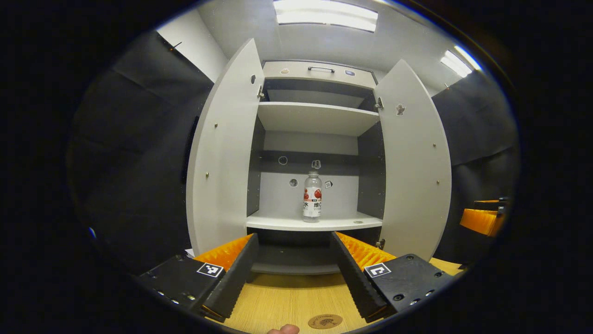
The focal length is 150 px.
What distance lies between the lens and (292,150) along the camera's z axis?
2.191ft

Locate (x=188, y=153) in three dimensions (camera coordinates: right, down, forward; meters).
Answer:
(-0.689, -0.112, 0.769)

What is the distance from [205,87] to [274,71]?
2.418 feet

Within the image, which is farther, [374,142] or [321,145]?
[321,145]

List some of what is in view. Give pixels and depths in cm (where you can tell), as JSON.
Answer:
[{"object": "coaster", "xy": [325, 321]}, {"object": "cabinet", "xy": [319, 76], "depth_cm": 46.4}, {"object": "wood-grain tabletop", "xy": [278, 301]}, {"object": "bottle", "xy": [312, 196], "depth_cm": 44.8}]

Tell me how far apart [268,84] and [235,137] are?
37.8cm

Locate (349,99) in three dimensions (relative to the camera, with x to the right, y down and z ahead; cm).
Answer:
(24.3, -35.8, 57.4)

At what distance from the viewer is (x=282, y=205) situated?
0.65m

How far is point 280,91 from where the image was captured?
55.5 cm

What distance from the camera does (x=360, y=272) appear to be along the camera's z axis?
0.07 m

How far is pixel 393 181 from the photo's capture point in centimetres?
37.8

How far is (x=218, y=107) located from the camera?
20.4 centimetres

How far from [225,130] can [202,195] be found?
0.14 meters

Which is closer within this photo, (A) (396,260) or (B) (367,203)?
(A) (396,260)

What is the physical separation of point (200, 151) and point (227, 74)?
17.3cm

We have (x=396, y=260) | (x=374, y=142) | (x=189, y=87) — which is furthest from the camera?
(x=189, y=87)

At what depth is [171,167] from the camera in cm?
62.6

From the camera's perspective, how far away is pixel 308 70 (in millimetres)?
470
